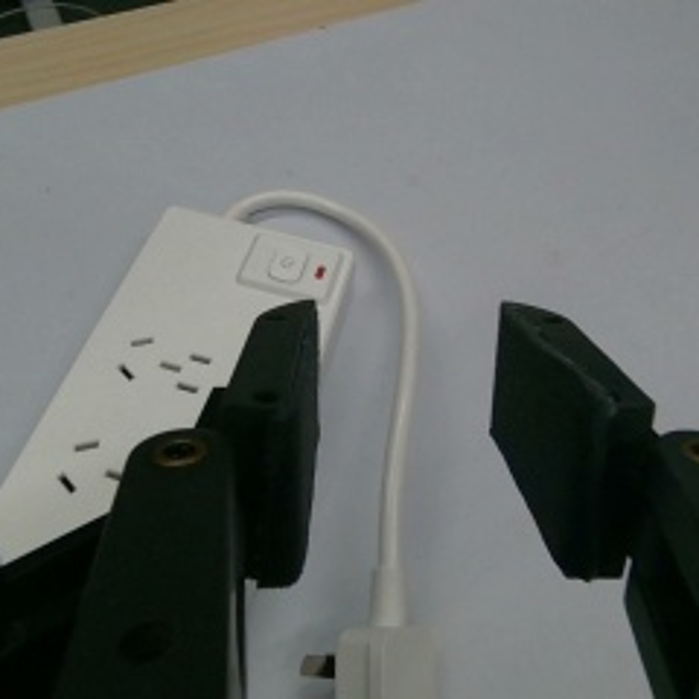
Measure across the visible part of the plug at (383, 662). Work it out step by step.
True size ≈ 4.0 cm
Opposite edges: (304, 662), (435, 662)
Size in pixels = 435 − 304 = 131 px
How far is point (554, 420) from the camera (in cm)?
8.8
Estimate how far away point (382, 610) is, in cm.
18.6
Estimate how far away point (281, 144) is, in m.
0.335
